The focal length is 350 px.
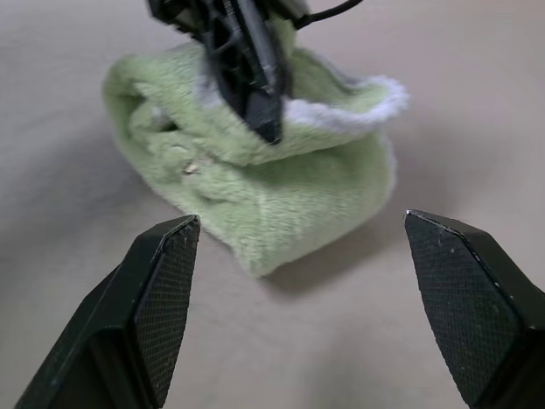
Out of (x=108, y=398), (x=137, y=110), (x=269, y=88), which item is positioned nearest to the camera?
(x=108, y=398)

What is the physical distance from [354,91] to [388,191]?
0.054 metres

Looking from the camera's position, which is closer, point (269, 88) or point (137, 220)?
point (269, 88)

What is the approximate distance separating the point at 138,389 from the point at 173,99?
127 millimetres

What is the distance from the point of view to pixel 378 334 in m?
0.152

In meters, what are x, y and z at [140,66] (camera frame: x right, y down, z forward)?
(-0.065, -0.068, 0.169)

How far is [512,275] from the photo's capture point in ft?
0.219

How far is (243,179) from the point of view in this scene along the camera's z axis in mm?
154

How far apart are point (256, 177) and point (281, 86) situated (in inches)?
1.67

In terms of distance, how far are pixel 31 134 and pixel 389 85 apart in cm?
23.5

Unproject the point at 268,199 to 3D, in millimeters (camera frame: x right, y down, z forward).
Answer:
(-2, -2, 150)

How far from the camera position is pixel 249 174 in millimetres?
154

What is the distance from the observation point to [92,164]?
8.59 inches

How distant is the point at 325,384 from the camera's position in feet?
0.465

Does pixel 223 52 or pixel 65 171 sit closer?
pixel 223 52

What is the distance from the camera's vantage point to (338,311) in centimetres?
16.1

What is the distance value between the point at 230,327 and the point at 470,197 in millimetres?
163

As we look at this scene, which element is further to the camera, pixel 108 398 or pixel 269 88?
pixel 269 88

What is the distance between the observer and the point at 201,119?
0.492ft

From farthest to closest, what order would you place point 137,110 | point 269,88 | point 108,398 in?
1. point 137,110
2. point 269,88
3. point 108,398

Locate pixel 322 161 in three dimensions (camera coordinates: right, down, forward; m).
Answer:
(0.023, -0.020, 0.160)

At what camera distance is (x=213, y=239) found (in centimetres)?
18.3

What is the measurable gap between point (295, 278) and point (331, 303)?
0.069 feet
